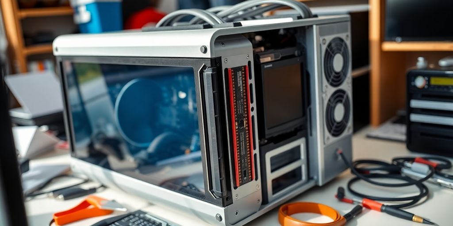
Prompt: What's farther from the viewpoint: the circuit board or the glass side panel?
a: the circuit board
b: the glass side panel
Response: b

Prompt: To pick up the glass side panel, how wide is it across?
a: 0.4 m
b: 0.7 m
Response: a

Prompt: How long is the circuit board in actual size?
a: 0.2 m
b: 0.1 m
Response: a

